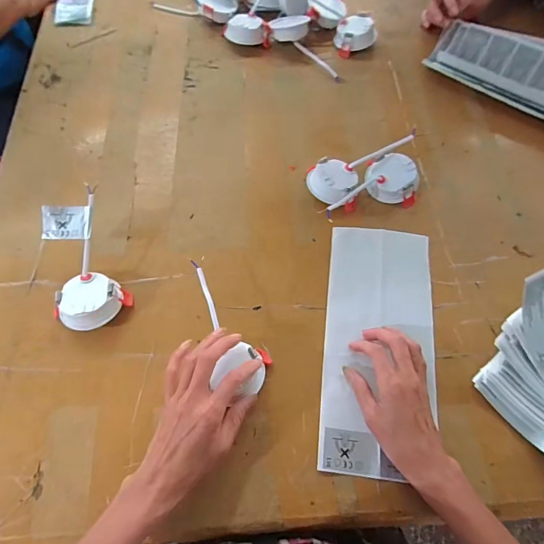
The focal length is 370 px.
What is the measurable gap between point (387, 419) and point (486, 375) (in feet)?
0.47

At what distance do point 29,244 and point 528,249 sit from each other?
66.1 cm

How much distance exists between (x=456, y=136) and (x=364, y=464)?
494 millimetres

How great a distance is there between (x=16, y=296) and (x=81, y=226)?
0.12 meters

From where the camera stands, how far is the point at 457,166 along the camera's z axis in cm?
56.4

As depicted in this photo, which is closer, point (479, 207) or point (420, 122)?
point (479, 207)

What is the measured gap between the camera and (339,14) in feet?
2.18

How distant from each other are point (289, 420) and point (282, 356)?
7.0 centimetres

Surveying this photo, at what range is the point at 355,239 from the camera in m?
0.50

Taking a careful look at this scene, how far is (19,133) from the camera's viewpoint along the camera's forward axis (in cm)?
55.8

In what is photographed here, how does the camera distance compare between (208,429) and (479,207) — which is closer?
(208,429)

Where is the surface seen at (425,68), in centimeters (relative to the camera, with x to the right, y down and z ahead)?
(26.1, -34.5, 63.5)

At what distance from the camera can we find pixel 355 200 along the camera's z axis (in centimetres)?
52.3

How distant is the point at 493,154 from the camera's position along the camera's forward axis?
570 millimetres

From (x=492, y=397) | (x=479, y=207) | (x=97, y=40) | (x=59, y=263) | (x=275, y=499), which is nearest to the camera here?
(x=275, y=499)

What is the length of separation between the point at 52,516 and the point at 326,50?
780mm

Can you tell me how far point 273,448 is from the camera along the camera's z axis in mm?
397

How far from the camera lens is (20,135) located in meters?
0.56

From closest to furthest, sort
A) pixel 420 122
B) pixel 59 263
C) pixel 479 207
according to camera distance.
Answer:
1. pixel 59 263
2. pixel 479 207
3. pixel 420 122

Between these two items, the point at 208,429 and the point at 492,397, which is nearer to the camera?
the point at 208,429

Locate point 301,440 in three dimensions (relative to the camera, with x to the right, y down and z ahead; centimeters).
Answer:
(3.2, 18.0, 39.8)

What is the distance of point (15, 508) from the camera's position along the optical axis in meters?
0.37

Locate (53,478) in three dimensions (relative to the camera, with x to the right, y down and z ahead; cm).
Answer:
(-22.4, 21.2, 38.2)
